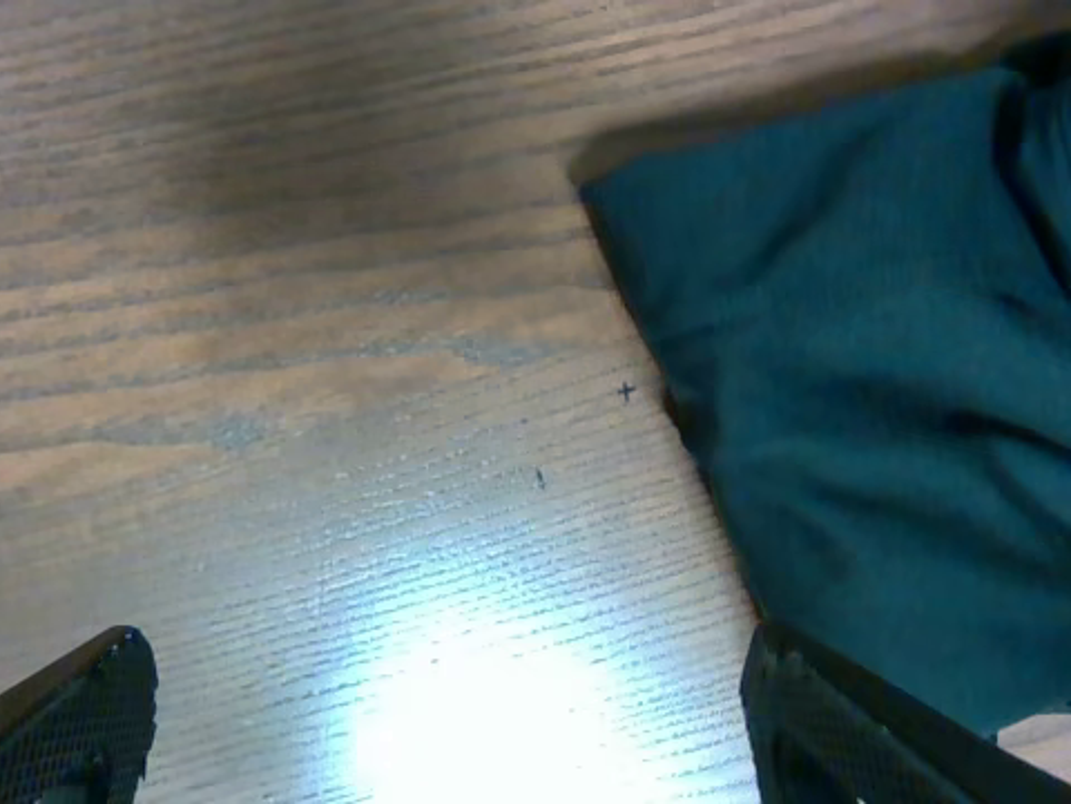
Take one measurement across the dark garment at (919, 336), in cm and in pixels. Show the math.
Physical size: about 19.8 cm
Opposite edges: (854, 104), (1027, 716)
Size in the image = sqrt((1027 - 854)^2 + (716 - 104)^2) = 636 px
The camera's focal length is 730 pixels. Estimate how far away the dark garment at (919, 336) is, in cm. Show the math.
Depth = focal length * physical size / size in the image = 730 * 19.8 / 636 = 22.7 cm
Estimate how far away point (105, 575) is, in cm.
21.6
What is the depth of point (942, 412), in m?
0.220
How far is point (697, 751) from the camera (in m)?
0.231
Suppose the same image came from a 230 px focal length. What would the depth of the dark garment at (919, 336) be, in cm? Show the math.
Depth = focal length * physical size / size in the image = 230 * 19.8 / 636 = 7.2 cm
